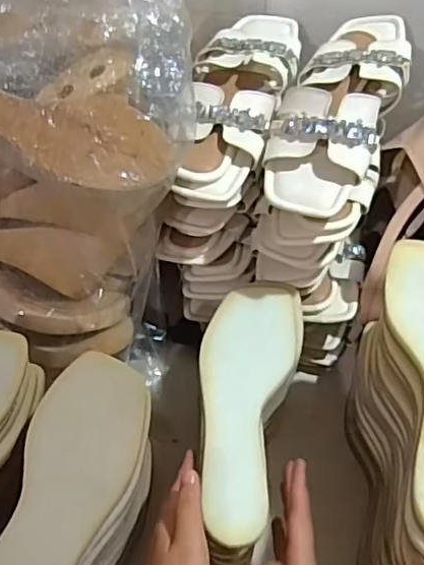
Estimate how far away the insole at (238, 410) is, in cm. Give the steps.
Edge pixels: (273, 285), (221, 544)
Physical size ≈ 22.6 cm
Apparent size = √((273 − 221)² + (544 − 285)²) = 264 px
Focal length ≈ 590 px
Distance from the camera = focal length × physical size / apparent size = 590 × 22.6 / 264 = 50.5 cm
